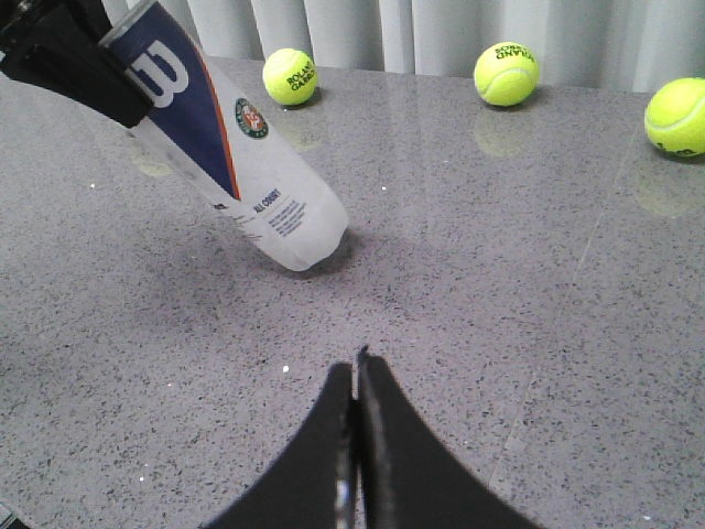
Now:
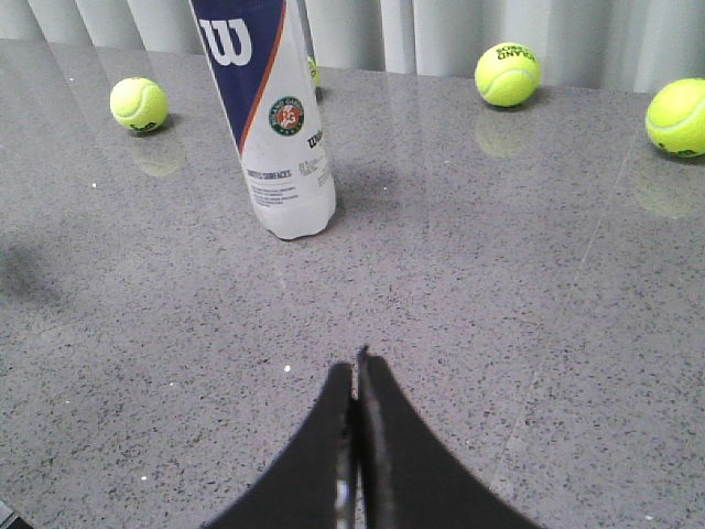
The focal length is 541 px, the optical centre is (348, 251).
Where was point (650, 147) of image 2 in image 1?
[649, 146]
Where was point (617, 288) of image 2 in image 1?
[616, 287]
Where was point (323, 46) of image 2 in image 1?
[322, 46]
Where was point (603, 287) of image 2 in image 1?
[601, 286]
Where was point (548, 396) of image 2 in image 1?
[546, 396]
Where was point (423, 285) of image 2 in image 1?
[422, 285]
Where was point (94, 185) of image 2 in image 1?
[92, 186]
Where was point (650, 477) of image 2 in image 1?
[648, 477]
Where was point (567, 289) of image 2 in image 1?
[566, 288]
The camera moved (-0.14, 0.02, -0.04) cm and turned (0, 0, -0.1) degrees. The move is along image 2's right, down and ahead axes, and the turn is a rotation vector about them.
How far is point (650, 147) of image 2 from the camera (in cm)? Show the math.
In image 1: (649, 146)
Lens distortion: small
With the camera's turn undone = (649, 146) rotated by (0, 0, 0.1) degrees = (649, 147)
Parallax in x = 649 - 650 = -1 px, too small to triangulate
Depth by eye ≈ 51.5 cm
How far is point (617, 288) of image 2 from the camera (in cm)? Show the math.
In image 1: (616, 287)
Lens distortion: small
With the camera's turn undone = (616, 287) rotated by (0, 0, 0.1) degrees = (616, 287)
Parallax in x = 616 - 617 = -1 px, too small to triangulate
Depth by eye ≈ 38.0 cm
